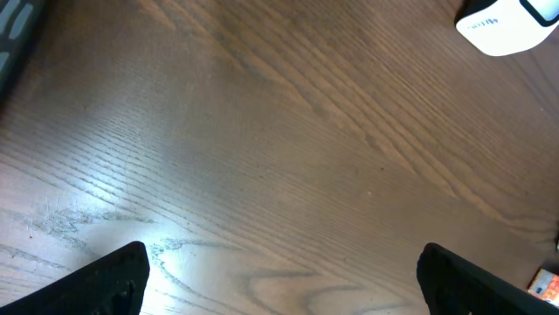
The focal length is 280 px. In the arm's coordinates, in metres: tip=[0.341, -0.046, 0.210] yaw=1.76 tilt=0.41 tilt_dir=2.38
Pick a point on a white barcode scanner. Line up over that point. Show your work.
White barcode scanner: at (505, 25)
Where the gripper would land: (209, 146)
Offset right in the image ≈ 0.326 m
Offset up in the image ≈ 0.134 m
Image right, in the arm's axes = (cos(yaw), sin(yaw)) = (cos(1.76), sin(1.76)) = (-0.188, 0.982)
Image up, in the arm's axes = (-sin(yaw), cos(yaw)) = (-0.982, -0.188)
Move = offset right × image right + offset up × image up = 0.326 × (-0.188, 0.982) + 0.134 × (-0.982, -0.188) = (-0.193, 0.295) m
Target = tip + move = (0.341, -0.046) + (-0.193, 0.295) = (0.148, 0.249) m
Length of the move = √((-0.193)² + 0.295²) = 0.353 m
Lined up before the move (within 0.02 m)? 0.353 ≥ 0.02, so no
